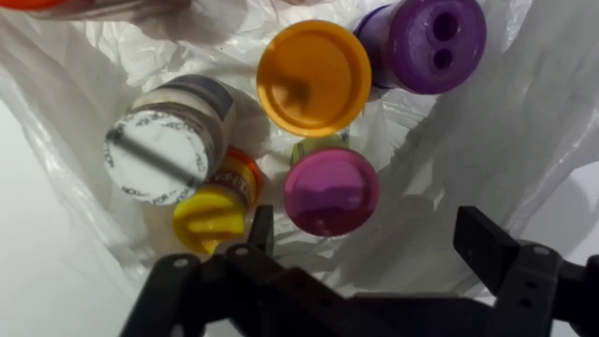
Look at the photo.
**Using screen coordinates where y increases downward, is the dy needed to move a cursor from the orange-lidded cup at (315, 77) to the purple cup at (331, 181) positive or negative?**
positive

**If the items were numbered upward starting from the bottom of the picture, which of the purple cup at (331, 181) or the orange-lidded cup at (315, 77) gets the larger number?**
the orange-lidded cup

